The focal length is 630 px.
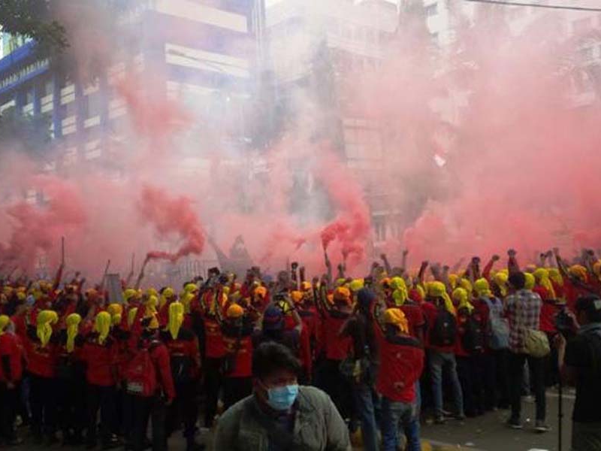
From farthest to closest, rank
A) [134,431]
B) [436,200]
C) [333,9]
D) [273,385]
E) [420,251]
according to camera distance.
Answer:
[333,9] → [436,200] → [420,251] → [134,431] → [273,385]

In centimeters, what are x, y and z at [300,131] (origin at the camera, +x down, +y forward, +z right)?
(-404, 2717, 1)

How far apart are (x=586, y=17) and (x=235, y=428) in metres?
28.7

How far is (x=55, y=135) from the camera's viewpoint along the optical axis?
3142cm

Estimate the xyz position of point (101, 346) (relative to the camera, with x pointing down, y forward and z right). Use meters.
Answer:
(1.20, 6.24, -1.99)

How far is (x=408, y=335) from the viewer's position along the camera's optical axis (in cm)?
504

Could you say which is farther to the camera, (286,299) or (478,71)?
(478,71)

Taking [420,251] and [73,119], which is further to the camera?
[73,119]

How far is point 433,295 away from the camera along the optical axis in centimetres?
667

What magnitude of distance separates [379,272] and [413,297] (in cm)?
270

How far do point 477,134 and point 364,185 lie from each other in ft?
15.4

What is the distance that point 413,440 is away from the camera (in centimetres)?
500

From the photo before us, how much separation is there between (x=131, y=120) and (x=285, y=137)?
6899 mm

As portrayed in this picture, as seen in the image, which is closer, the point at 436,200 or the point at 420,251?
the point at 420,251

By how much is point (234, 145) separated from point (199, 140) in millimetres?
2455

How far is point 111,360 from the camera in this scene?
6.22 metres

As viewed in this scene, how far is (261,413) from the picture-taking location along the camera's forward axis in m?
2.32

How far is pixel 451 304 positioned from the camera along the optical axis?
6.83 metres

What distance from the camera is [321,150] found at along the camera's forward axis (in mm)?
25122

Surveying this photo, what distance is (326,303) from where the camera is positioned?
6.57 meters

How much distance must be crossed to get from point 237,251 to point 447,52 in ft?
40.8

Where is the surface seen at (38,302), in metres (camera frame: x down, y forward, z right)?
(1.02, 8.32, -3.48)

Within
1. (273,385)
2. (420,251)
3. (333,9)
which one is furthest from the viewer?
(333,9)
